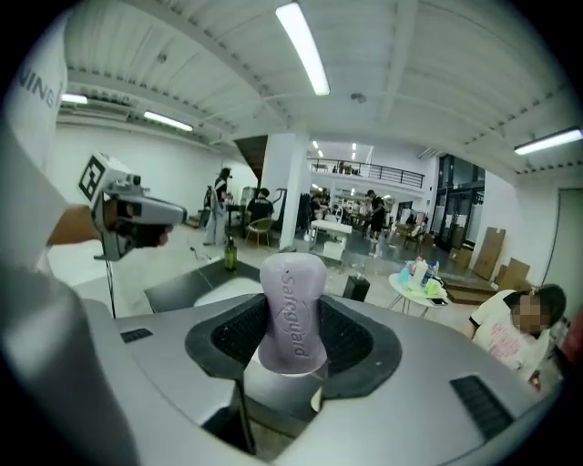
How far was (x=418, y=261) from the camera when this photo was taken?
829mm

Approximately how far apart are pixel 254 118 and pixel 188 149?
2776 millimetres

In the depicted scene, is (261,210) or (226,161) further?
(226,161)

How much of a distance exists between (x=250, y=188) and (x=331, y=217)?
2834 mm

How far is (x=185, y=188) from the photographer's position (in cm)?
395.6

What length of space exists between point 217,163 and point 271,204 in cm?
372.8

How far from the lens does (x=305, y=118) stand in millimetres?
2438

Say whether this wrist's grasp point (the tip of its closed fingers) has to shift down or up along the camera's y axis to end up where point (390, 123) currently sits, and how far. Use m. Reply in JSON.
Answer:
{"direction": "up", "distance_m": 2.002}

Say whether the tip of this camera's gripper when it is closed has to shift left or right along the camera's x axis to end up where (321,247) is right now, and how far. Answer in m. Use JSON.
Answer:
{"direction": "right", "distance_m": 0.598}

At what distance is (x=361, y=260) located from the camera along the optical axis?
255.8cm

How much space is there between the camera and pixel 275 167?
3.301m

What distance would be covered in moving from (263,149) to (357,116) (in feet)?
8.860

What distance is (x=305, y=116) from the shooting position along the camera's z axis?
2.416 metres

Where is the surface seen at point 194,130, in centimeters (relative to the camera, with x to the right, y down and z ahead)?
(-303.3, -304.3, 317.7)

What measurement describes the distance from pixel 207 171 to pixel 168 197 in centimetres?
169.2

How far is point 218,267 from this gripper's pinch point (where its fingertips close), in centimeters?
66.2

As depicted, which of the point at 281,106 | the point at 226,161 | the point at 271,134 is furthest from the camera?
the point at 226,161

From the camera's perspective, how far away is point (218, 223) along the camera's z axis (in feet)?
8.875

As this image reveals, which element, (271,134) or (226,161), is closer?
(271,134)

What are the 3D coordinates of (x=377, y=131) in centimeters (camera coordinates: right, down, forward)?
(155.9, -180.6, 200.0)

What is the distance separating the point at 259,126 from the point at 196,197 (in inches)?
131.78

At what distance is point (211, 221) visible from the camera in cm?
265.4

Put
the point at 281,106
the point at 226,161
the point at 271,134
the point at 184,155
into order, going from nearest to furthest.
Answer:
the point at 281,106, the point at 271,134, the point at 184,155, the point at 226,161

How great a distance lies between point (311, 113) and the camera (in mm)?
2250

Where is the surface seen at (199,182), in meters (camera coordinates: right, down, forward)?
(-3.417, -1.703, 4.327)

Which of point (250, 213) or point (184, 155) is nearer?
point (250, 213)

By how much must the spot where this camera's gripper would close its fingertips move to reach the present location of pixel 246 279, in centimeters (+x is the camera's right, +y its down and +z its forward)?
(-20.6, 17.9, 48.8)
